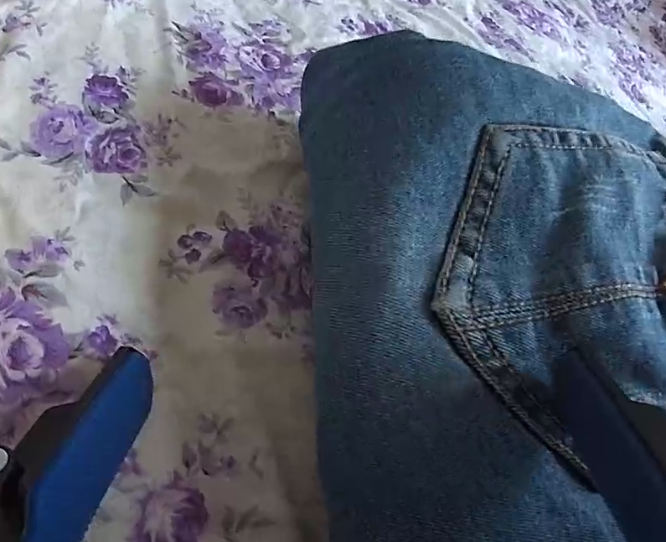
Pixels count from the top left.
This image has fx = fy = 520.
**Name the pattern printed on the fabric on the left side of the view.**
Purple flowers

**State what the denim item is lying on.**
The denim item is lying on a light cloth with a floral print.

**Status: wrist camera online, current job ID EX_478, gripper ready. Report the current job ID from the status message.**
EX_478

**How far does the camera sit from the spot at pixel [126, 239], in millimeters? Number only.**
138

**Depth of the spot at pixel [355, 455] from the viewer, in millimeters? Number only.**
106

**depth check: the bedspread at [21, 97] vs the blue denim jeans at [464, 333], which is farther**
bedspread

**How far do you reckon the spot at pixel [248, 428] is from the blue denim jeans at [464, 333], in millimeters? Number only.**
60

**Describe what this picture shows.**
A folded piece of blue denim clothing with a stitched pocket lies on a floral cloth, with two blue-and-black gripper fingers at the lower edge of the view.

